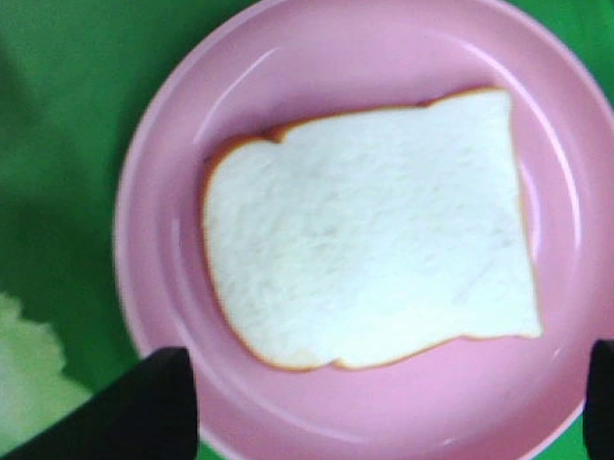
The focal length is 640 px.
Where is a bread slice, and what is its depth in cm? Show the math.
Pixel: (372, 228)
Endpoints: (209, 268), (519, 211)
Apparent size = √((519 - 209)² + (268 - 211)²) = 315 px
Actual size ≈ 12.4 cm
Depth = focal length · actual size / apparent size = 640 · 12.4 / 315 = 25.2 cm
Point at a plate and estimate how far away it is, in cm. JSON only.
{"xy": [170, 170], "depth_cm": 23.1}
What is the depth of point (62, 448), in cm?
8.3
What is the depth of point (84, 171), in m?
0.237
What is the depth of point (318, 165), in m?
0.236
